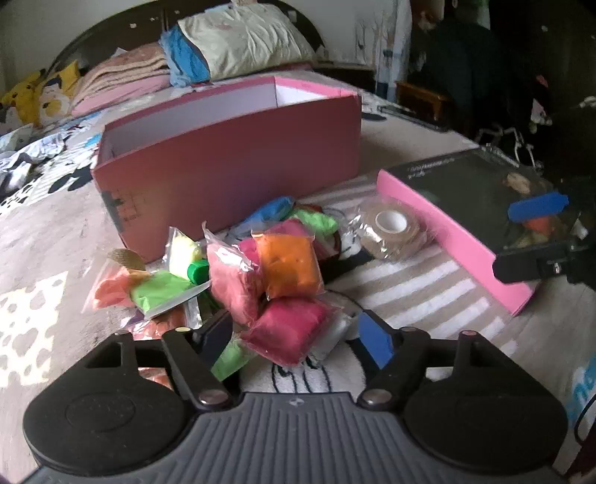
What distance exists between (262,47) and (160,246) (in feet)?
3.851

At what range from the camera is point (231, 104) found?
38.3cm

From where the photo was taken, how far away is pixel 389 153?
398 mm

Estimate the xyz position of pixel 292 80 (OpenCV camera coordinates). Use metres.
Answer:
(-0.003, -0.243, 0.354)

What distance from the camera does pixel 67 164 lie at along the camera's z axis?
0.475m

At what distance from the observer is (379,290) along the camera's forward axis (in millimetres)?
211

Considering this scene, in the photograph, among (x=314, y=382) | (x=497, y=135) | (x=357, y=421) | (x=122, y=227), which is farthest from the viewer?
(x=497, y=135)

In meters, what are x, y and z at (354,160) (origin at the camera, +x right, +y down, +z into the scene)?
(0.071, -0.106, 0.321)

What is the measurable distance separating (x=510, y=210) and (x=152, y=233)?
0.313 m

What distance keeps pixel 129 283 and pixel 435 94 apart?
1596 millimetres

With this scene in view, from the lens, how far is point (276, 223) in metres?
0.238

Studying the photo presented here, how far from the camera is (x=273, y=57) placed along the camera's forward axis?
40.72 inches

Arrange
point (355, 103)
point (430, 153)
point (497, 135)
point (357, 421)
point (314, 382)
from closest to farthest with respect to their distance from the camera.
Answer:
point (357, 421) < point (314, 382) < point (355, 103) < point (430, 153) < point (497, 135)

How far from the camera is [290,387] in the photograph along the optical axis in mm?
158

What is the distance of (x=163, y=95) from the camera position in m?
0.871

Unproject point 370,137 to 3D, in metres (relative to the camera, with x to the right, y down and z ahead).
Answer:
(0.129, -0.190, 0.443)

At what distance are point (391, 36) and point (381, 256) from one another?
1.792 meters

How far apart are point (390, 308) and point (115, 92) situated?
1381mm

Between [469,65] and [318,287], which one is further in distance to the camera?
[469,65]

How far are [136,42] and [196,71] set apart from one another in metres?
0.712

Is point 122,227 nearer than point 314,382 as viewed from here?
No

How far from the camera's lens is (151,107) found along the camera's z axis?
0.318 meters

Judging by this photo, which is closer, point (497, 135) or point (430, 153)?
point (430, 153)
